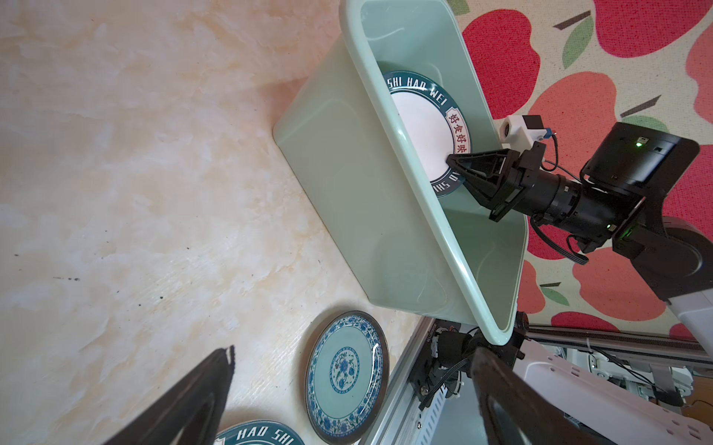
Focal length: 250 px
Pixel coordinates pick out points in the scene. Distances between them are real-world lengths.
As the crow flies, pixel <646, 220> to pixel <185, 304> is 0.46 m.
Of pixel <361, 30> and pixel <320, 286>, the one sitting further away is pixel <320, 286>.
From where the picture was taken, pixel <240, 313> is about 0.27 m away.
Measured in 3D, the distance from pixel <361, 30> to pixel <363, 291> is 0.32 m.
Pixel <646, 220> appears at a camera distance of 0.25 m.
In terms of distance to the camera, between pixel <185, 304> and pixel <645, 351> the larger belongs to pixel <645, 351>.
